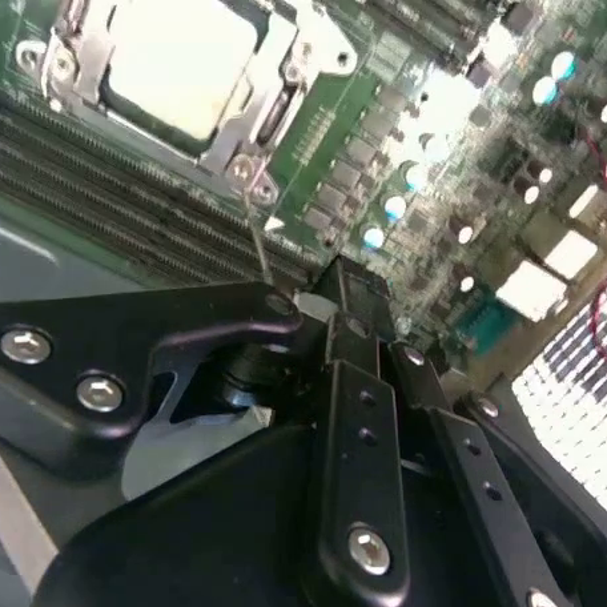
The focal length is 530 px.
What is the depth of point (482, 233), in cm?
21.9
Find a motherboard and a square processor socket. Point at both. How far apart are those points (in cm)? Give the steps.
Motherboard: at (183, 140), depth ~ 19.6 cm
Square processor socket: at (183, 52), depth ~ 17.8 cm
Difference in the image plane ~ 2.4 cm
Depth difference = 19.6 - 17.8 = 1.8 cm
Total distance = sqrt(difference in the image plane**2 + depth difference**2) = sqrt(2.4**2 + 1.8**2) = 3.0 cm
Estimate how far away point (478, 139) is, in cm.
20.1
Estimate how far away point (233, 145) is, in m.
0.195
